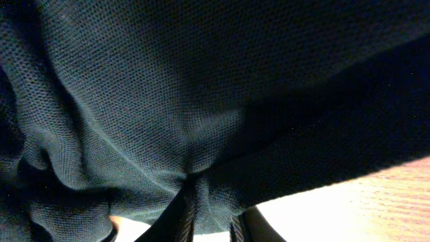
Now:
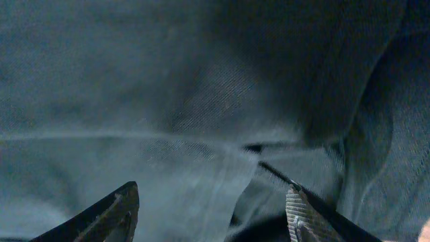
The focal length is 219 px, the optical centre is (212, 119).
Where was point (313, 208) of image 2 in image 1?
on the gripper
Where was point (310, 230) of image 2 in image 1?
on the gripper
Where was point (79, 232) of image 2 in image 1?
on the gripper
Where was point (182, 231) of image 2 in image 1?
out of view
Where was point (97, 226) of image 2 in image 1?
on the gripper
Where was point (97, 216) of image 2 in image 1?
on the gripper
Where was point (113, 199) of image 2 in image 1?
on the gripper
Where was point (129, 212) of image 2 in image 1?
on the gripper
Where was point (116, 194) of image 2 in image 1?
on the gripper
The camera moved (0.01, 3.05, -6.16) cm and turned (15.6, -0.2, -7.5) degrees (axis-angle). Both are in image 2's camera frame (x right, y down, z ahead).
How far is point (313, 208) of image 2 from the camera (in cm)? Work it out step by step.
Same point in image 1: it moves with the camera, so can't triangulate
Depth by eye ≈ 7.2 cm
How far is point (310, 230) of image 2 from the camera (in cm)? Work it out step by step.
Same point in image 1: it moves with the camera, so can't triangulate
Depth by eye ≈ 7.4 cm
